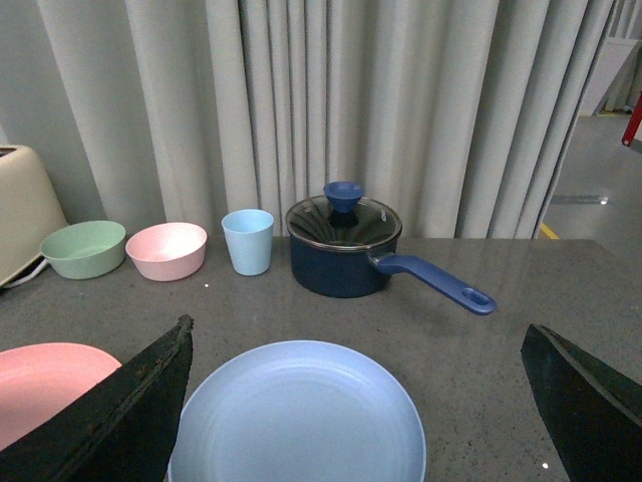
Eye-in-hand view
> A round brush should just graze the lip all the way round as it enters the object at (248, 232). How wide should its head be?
8.0 cm
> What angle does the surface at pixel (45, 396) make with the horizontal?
6 degrees
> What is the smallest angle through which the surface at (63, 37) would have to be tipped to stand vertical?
2 degrees
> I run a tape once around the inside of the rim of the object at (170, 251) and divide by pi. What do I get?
11.6 cm
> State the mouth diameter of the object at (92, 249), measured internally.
11.4 cm
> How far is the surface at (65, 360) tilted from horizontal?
44 degrees
